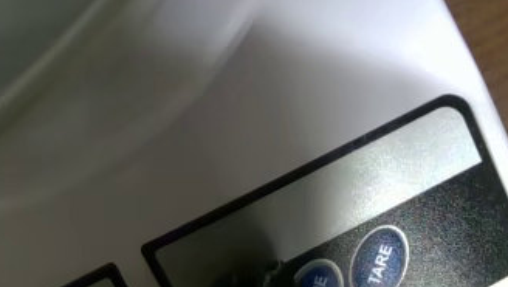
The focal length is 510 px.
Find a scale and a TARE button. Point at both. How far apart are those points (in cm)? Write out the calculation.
Scale: at (333, 166), depth ≈ 9.6 cm
TARE button: at (378, 272), depth ≈ 9.9 cm
Offset across the image ≈ 2.3 cm
Depth offset = 9.9 - 9.6 = 0.3 cm
Distance = sqrt(offset across the image^2 + depth offset^2) = sqrt(2.3^2 + 0.3^2) = 2.3 cm
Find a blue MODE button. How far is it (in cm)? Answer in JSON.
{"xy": [319, 275], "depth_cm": 9.8}
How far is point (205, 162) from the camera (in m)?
0.094
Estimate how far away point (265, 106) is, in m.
0.094
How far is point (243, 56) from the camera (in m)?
0.091
